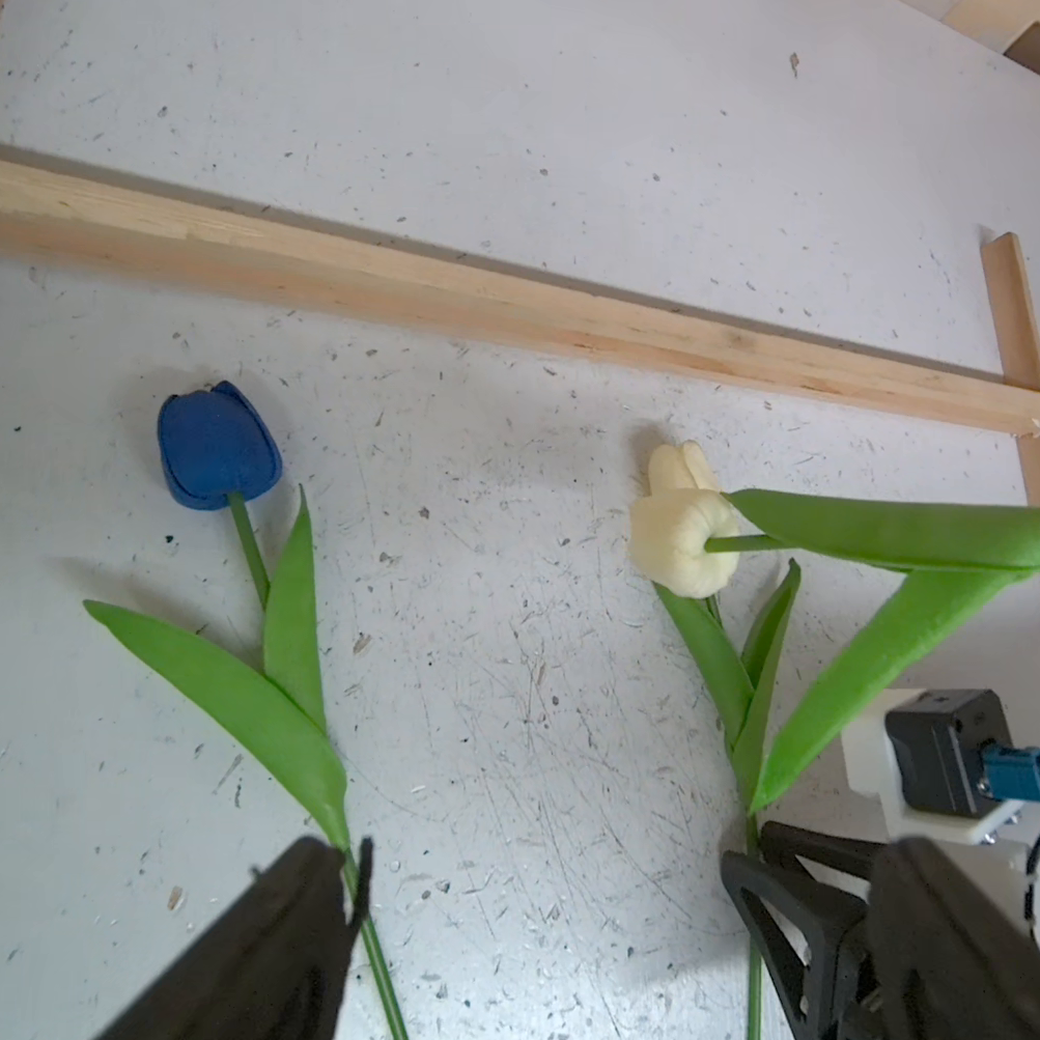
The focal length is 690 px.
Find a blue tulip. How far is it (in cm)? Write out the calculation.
Location: (220, 445)
Edges: (202, 390), (230, 494)
Size in the image = √((230 - 202)² + (494 - 390)²) = 108 px
Real size ≈ 3.7 cm
Distance = focal length × real size / size in the image = 690 × 3.7 / 108 = 23.6 cm
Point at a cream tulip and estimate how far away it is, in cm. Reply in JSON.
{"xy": [709, 655], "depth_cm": 33.2}
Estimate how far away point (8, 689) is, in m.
0.223
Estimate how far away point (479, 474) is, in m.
0.310
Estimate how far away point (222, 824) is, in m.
0.240
